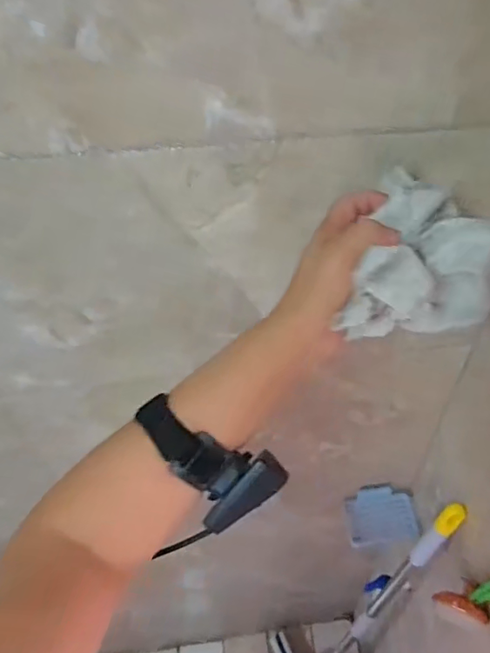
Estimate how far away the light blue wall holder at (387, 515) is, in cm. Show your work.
Endpoints: (346, 518), (418, 518)
Actual size: about 13.4 cm
Apparent size = 418 - 346 = 72 px
Focal length: about 520 px
Distance = focal length * actual size / apparent size = 520 * 13.4 / 72 = 96.8 cm
